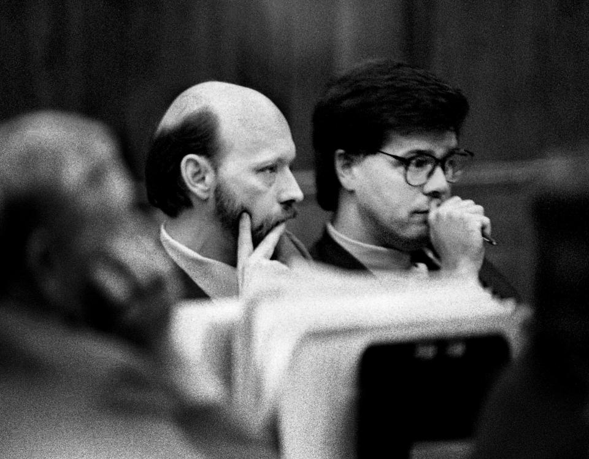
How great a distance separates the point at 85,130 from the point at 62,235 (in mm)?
1461

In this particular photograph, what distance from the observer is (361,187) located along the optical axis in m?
5.98

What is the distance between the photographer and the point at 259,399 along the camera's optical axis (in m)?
5.38

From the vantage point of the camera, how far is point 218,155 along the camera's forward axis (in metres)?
5.72

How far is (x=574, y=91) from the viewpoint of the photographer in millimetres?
6152

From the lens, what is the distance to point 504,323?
5.82 meters

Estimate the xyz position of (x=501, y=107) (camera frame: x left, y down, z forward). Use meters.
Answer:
(-0.63, -0.37, 6.09)

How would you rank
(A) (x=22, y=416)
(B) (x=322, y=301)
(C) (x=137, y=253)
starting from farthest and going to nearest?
(B) (x=322, y=301) → (C) (x=137, y=253) → (A) (x=22, y=416)

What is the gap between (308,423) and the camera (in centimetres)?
527

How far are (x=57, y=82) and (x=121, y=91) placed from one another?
19cm

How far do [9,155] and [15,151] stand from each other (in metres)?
0.04

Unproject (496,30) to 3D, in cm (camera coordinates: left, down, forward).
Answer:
(-61, -60, 605)

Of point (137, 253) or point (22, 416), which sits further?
point (137, 253)

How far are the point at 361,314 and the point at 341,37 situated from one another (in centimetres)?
84

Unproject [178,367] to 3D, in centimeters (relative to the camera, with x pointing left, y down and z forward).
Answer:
(30, 35, 513)

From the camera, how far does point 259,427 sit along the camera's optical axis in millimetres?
5297

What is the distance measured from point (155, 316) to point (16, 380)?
101 cm

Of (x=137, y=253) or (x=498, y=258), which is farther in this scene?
(x=498, y=258)

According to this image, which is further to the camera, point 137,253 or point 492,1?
point 492,1

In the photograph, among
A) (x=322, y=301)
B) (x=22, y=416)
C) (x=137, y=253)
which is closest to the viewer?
(x=22, y=416)

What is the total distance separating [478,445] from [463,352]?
0.83 meters

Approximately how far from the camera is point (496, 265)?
19.7 feet

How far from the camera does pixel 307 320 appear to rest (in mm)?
5453
